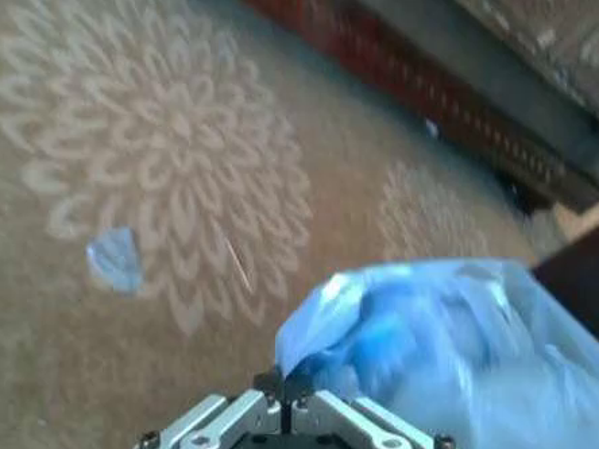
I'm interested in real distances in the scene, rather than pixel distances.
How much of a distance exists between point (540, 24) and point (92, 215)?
678mm

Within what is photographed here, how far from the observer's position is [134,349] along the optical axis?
0.416 meters

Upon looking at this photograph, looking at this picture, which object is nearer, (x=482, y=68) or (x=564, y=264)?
(x=564, y=264)

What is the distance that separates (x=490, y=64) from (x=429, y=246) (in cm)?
28.3

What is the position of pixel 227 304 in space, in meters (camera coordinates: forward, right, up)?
(0.512, -0.086, -0.071)

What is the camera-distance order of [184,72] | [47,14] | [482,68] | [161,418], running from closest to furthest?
[161,418]
[47,14]
[184,72]
[482,68]

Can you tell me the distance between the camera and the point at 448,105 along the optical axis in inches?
35.93

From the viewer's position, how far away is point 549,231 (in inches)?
54.93

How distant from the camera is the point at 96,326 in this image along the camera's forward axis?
1.317 feet

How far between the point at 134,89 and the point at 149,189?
11.7 cm

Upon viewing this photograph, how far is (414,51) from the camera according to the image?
81.1 cm

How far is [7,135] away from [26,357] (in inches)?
7.06

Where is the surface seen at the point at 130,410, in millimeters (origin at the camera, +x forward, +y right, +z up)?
(390, -157, -130)

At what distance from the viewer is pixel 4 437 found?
320 millimetres

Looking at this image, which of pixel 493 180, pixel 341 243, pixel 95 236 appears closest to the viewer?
pixel 95 236

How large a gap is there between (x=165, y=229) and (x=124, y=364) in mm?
134

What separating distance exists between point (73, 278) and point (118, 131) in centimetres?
16.2

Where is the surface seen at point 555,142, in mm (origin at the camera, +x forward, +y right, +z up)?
(1087, 596, 143)

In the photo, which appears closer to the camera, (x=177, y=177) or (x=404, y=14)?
(x=177, y=177)

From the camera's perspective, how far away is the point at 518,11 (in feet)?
2.229

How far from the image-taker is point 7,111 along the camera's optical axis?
16.96 inches

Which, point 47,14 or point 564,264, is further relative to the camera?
point 564,264

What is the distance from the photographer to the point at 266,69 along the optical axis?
2.524 ft
